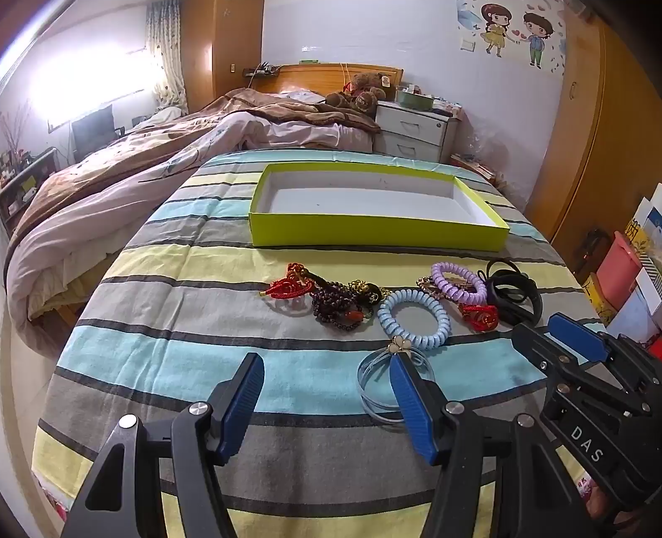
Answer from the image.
<question>Report the depth value at the surface at x=225, y=330.</question>
<answer>The surface at x=225, y=330 lies at roughly 0.162 meters from the camera.</answer>
<question>closer to camera: the surface at x=405, y=314 or the surface at x=421, y=149?</question>
<answer>Out of the surface at x=405, y=314 and the surface at x=421, y=149, closest to the camera is the surface at x=405, y=314.</answer>
<question>Quick one: depth of the surface at x=428, y=361?</question>
<answer>The distance from the camera to the surface at x=428, y=361 is 0.154 meters.</answer>
<question>Need to know the nearer one: the surface at x=141, y=366 or the surface at x=159, y=137.</question>
<answer>Of the surface at x=141, y=366 and the surface at x=159, y=137, the camera is closer to the surface at x=141, y=366.</answer>
<question>What depth does the camera see the surface at x=317, y=347 at?</question>
<answer>The camera is separated from the surface at x=317, y=347 by 0.159 meters.</answer>
<question>Please give distance of the surface at x=421, y=149 from the surface at x=225, y=330.</question>
<answer>Measured point to point, the surface at x=421, y=149 and the surface at x=225, y=330 are 1.372 meters apart.</answer>
<question>How much is the distance from the surface at x=159, y=137 to the surface at x=317, y=347?</question>
<answer>Between the surface at x=159, y=137 and the surface at x=317, y=347, the distance is 1.404 meters.</answer>
